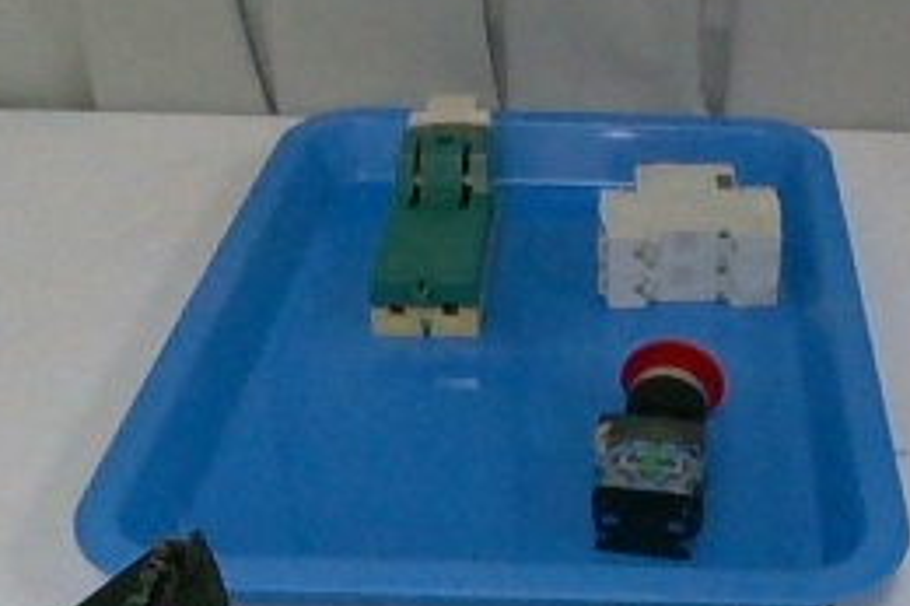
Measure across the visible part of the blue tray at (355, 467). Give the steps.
True span ≈ 25.8 cm
Opposite edges: (165, 348), (875, 375)
Apparent span = √((875 - 165)² + (375 - 348)²) = 711 px
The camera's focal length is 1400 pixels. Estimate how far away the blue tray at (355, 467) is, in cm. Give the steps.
Distance from the camera = focal length × true span / apparent span = 1400 × 25.8 / 711 = 50.8 cm
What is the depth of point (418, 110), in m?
0.658
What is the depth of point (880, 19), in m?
0.698
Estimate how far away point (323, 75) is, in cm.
71.7
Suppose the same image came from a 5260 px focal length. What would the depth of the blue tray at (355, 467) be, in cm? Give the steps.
Distance from the camera = focal length × true span / apparent span = 5260 × 25.8 / 711 = 190.9 cm
